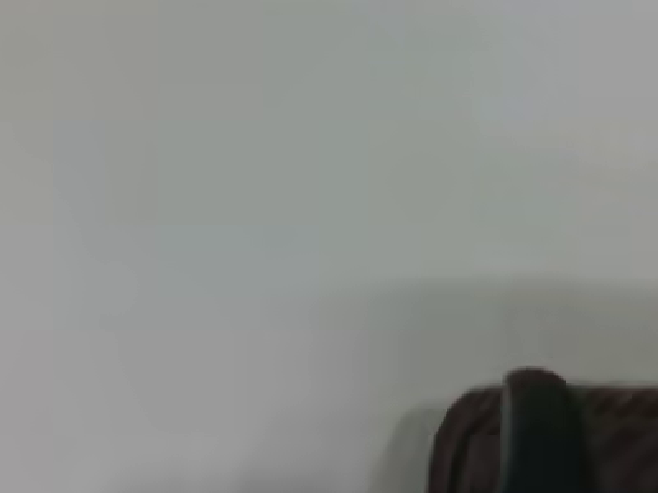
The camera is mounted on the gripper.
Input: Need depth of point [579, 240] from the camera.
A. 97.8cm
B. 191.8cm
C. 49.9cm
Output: C. 49.9cm
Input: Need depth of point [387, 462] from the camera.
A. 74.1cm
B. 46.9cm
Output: B. 46.9cm
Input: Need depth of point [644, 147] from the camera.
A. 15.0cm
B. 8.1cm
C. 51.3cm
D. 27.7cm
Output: C. 51.3cm
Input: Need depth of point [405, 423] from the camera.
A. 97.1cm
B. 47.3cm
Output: B. 47.3cm
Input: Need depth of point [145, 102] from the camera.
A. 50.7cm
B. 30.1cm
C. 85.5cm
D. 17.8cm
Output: A. 50.7cm
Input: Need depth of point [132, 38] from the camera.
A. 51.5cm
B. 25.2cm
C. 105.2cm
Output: A. 51.5cm
